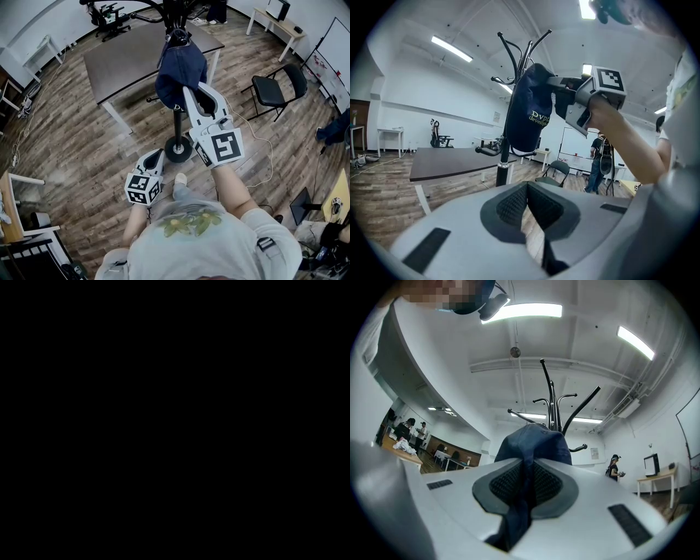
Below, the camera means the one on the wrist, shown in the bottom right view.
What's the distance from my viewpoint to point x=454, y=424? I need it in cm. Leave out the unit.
410.3
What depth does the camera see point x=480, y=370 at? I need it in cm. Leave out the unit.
204.3
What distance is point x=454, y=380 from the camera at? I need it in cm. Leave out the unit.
162.5
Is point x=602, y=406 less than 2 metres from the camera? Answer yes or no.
No.
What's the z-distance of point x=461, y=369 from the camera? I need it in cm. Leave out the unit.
173.8
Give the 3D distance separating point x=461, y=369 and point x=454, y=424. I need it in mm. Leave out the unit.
3937
